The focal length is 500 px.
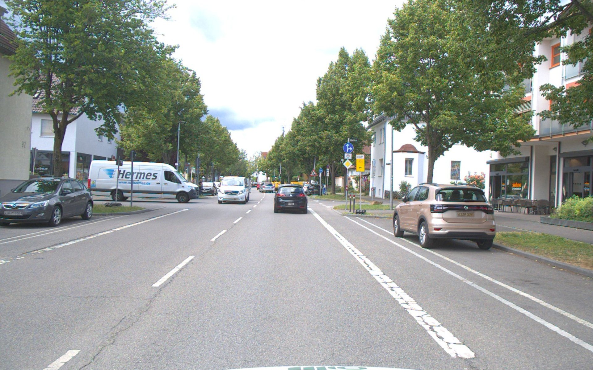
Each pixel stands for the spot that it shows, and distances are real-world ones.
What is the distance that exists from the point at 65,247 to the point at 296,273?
5808 millimetres

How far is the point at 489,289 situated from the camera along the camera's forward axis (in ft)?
24.3

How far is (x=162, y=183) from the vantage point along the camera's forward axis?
34.0 metres

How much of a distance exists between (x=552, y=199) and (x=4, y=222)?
86.1 feet

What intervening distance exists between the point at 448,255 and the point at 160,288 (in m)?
6.55

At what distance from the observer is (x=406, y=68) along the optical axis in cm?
2226

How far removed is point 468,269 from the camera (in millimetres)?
9189

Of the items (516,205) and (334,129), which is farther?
(334,129)

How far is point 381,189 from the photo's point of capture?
5055 centimetres

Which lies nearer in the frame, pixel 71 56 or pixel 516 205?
pixel 71 56

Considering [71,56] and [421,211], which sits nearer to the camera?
[421,211]

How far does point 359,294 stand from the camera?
22.7ft

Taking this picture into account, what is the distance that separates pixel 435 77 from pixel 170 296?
1687cm

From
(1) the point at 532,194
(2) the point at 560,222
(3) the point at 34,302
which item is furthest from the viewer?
(1) the point at 532,194

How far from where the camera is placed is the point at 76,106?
19.4 meters

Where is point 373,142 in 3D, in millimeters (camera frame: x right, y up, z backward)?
(6874, 3612, -47764)

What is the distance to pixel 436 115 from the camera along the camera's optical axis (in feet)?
75.8

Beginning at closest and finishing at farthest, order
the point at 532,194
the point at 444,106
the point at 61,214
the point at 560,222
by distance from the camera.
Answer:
1. the point at 61,214
2. the point at 560,222
3. the point at 444,106
4. the point at 532,194

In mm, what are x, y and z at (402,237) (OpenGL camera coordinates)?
(3011, -1562, -14779)

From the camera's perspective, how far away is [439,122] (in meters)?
20.6

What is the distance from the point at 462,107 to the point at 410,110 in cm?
229

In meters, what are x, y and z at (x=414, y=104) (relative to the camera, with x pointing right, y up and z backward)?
(5.60, 3.68, -24.65)

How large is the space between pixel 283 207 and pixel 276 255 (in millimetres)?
14018
